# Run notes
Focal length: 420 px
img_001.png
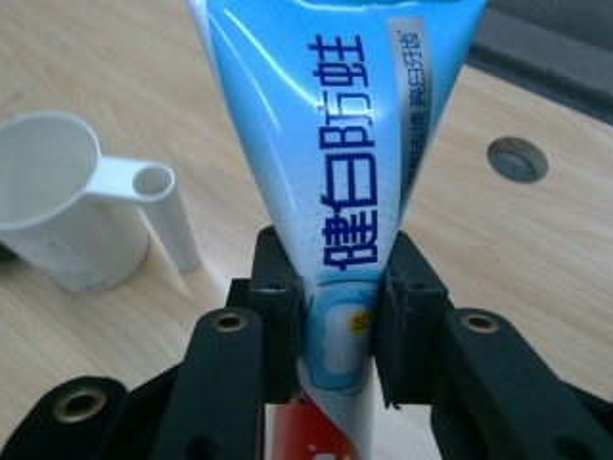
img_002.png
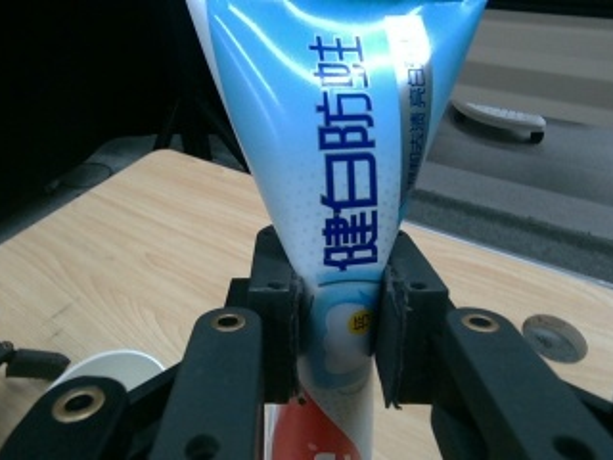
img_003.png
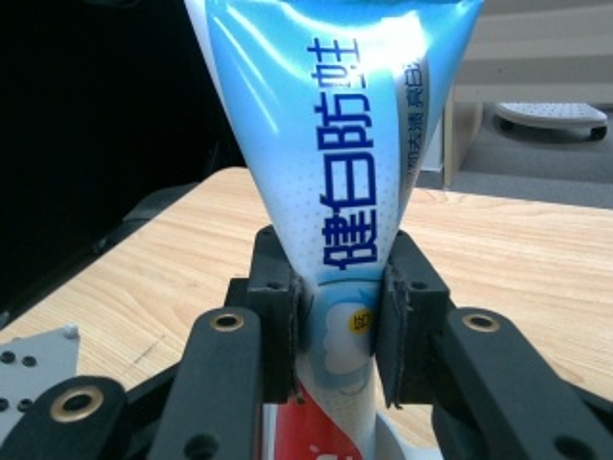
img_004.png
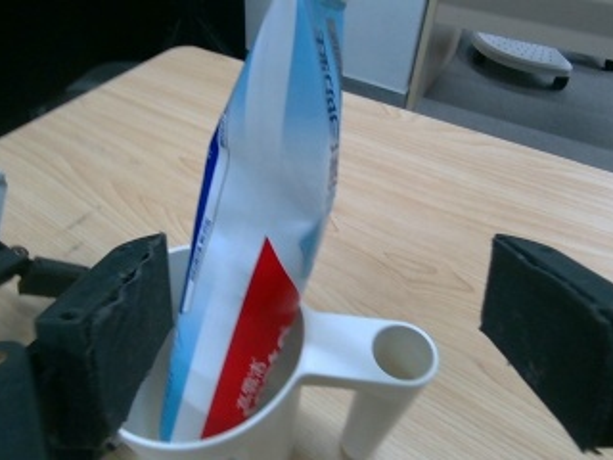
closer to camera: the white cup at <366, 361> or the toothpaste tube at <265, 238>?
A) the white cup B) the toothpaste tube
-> B) the toothpaste tube
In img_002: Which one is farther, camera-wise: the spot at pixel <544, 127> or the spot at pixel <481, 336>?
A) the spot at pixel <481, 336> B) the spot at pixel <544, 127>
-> B) the spot at pixel <544, 127>
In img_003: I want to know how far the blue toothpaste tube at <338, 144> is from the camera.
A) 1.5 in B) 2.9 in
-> B) 2.9 in
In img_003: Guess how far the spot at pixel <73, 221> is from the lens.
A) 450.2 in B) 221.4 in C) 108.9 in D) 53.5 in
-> D) 53.5 in
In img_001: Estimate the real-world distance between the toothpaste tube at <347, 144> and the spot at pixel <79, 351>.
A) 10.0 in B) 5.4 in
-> A) 10.0 in
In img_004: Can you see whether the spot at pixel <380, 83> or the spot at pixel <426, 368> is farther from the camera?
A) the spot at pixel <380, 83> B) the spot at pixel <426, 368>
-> A) the spot at pixel <380, 83>
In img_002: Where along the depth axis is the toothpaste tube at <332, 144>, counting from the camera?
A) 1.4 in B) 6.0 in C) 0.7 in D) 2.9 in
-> D) 2.9 in
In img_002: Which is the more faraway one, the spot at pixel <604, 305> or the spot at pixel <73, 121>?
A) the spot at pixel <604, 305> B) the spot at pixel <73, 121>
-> B) the spot at pixel <73, 121>
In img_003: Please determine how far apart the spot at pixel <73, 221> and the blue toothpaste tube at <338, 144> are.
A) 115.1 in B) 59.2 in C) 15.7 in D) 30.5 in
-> B) 59.2 in
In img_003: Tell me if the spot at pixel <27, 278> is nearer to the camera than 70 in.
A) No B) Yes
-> B) Yes
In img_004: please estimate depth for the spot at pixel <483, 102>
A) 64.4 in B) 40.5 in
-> A) 64.4 in
